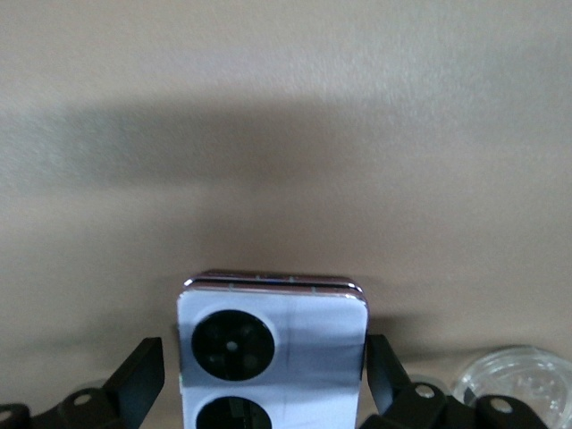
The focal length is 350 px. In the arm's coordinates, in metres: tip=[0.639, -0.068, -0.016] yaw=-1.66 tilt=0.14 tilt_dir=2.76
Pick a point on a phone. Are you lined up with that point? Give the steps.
Phone: pixel (273, 343)
Where the gripper would land: (265, 341)
Error right in the image ~ 0.006 m
Error up in the image ~ 0.015 m
Image right, in the arm's axes = (cos(yaw), sin(yaw)) = (cos(-1.66), sin(-1.66)) = (-0.089, -0.996)
Image up, in the arm's axes = (-sin(yaw), cos(yaw)) = (0.996, -0.089)
Move = error right * image right + error up * image up = 0.006 * (-0.089, -0.996) + 0.015 * (0.996, -0.089) = (0.014, -0.007) m
Target = tip + move = (0.639, -0.068) + (0.014, -0.007) = (0.653, -0.075) m
Distance to move = sqrt(0.014**2 + (-0.007)**2) = 0.016 m
Lined up (within 0.02 m)? 0.016 < 0.02, so yes
